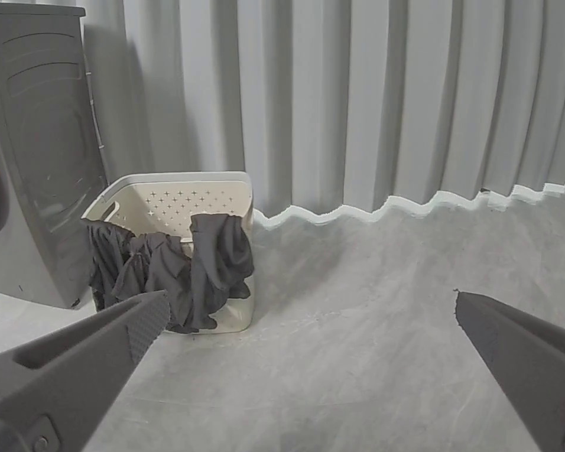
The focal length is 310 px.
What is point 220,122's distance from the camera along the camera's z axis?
3.346 feet

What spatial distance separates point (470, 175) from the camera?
3.791 ft

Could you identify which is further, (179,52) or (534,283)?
(179,52)

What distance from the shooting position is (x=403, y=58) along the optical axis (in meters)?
0.941

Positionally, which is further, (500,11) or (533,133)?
(533,133)

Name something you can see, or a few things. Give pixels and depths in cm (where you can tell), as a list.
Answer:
- clothes [170,268]: 61.6 cm
- machine [4,151]

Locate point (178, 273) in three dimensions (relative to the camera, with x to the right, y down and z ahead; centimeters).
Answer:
(-20.9, 10.1, 62.2)

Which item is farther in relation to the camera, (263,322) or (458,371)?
(263,322)

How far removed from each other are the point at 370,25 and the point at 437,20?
0.250 m

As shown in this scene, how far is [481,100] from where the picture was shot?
0.971 metres

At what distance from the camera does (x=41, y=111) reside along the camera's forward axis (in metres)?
0.651

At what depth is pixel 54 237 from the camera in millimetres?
760

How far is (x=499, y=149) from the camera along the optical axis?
1098mm

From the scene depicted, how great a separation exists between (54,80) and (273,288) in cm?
86.4

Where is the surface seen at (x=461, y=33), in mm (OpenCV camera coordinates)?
(662, -673, 859)

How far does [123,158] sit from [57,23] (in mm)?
565

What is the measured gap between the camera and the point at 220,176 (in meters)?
0.819

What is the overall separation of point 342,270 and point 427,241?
349 mm
